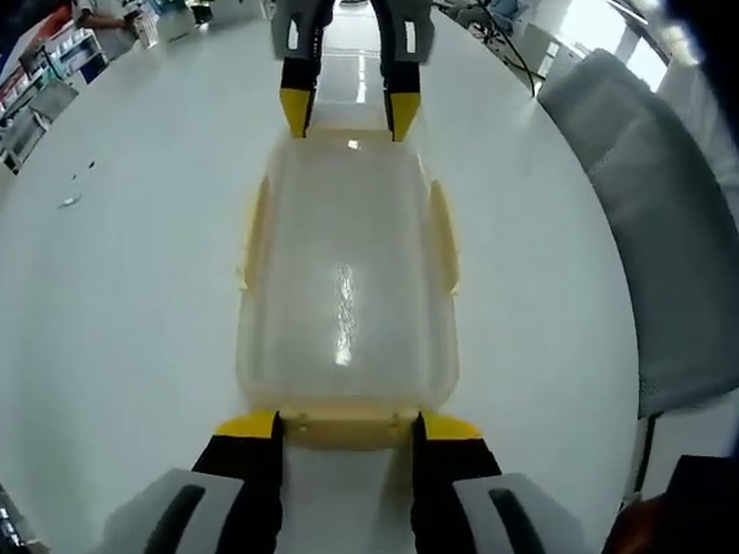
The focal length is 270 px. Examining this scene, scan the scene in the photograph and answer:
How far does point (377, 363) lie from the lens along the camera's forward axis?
120 millimetres

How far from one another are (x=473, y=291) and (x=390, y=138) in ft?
0.40

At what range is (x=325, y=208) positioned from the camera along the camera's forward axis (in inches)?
5.86

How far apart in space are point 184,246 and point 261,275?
2.69 inches

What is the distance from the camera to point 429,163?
188 mm

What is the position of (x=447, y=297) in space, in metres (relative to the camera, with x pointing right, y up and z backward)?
(0.041, -0.010, -0.138)

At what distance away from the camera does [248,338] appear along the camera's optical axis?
120 mm

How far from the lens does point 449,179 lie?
0.18 m

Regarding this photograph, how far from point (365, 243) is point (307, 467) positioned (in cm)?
11.9

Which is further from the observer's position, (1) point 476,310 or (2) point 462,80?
(2) point 462,80

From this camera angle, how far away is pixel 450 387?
0.12m

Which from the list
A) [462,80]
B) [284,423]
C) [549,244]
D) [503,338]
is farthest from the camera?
[462,80]

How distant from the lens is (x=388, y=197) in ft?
0.52

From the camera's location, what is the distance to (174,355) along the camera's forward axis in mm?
119

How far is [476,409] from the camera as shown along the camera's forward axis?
4.94 inches

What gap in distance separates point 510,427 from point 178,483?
6.19 inches

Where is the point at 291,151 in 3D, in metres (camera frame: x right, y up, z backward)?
(-0.055, 0.091, -0.175)

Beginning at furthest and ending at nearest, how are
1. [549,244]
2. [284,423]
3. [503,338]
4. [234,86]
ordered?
1. [234,86]
2. [549,244]
3. [503,338]
4. [284,423]

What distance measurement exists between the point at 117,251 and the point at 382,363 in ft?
0.67

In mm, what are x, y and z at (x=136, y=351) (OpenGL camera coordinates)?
(-140, -44, -115)

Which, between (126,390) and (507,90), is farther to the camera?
(507,90)

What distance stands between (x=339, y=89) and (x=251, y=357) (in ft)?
0.82
